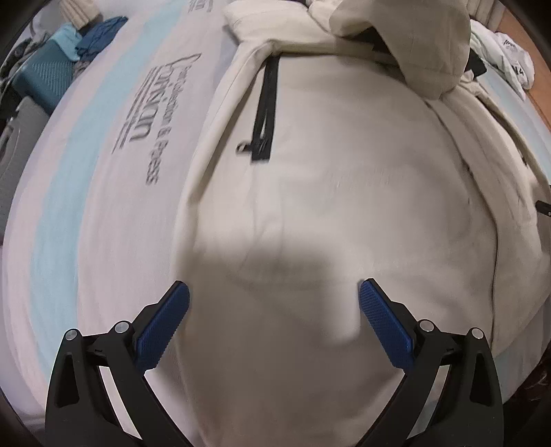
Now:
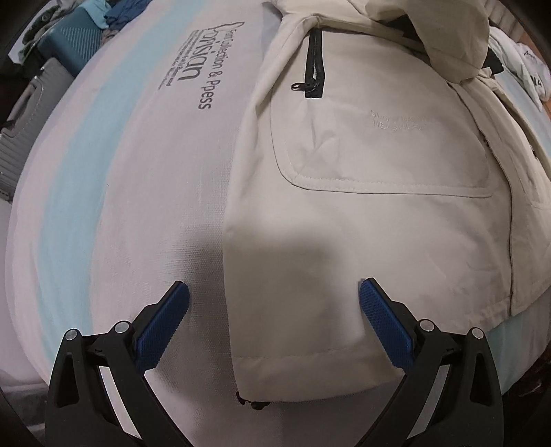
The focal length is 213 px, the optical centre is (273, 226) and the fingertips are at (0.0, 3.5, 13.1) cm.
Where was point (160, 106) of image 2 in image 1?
[113, 177]
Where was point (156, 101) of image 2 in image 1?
[110, 170]
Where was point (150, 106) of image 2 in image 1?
[104, 177]
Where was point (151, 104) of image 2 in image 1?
[106, 172]
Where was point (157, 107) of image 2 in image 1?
[110, 179]
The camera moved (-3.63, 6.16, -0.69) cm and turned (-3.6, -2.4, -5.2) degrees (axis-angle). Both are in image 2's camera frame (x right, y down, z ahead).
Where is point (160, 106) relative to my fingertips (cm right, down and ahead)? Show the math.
In image 1: (113, 177)
Lens distortion: too large to triangulate
Depth ~ 19.1 cm
Right of the camera ~ -13.0 cm
Down from the camera ~ -13.9 cm
From the fingertips = (right, down, depth) - fingertips = (-13.0, -13.9, 19.1) - (0.0, 3.5, 13.1) = (-13.0, -17.4, 6.0) cm
Between the fingers? no
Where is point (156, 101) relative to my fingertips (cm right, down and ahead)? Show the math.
In image 1: (110, 170)
Lens distortion: too large to triangulate
Depth ~ 19.5 cm
Right of the camera ~ -14.0 cm
Down from the camera ~ -15.0 cm
From the fingertips = (right, down, depth) - fingertips = (-14.0, -15.0, 19.5) - (0.0, 3.5, 13.1) = (-14.0, -18.5, 6.4) cm
Between the fingers? no
